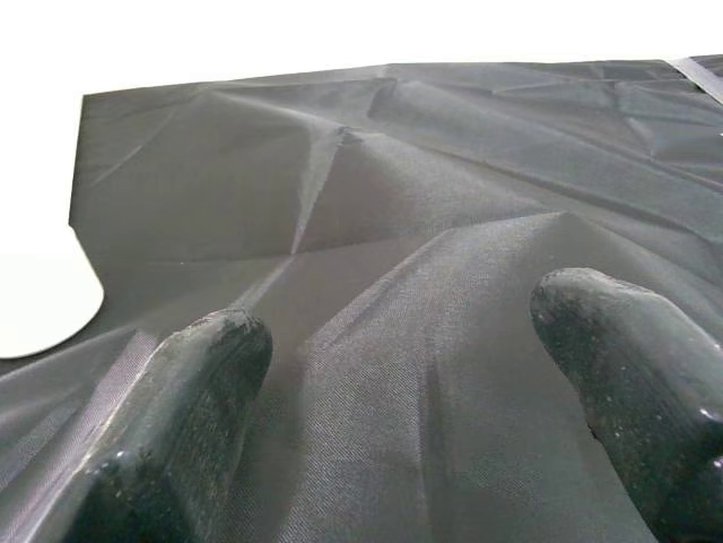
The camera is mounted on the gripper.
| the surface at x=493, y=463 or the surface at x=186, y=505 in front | The surface at x=186, y=505 |
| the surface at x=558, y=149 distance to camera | 23.5 cm |
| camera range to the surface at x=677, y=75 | 34.4 cm |
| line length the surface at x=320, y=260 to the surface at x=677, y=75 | 33.8 cm |
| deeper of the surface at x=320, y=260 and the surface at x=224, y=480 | The surface at x=320, y=260 |
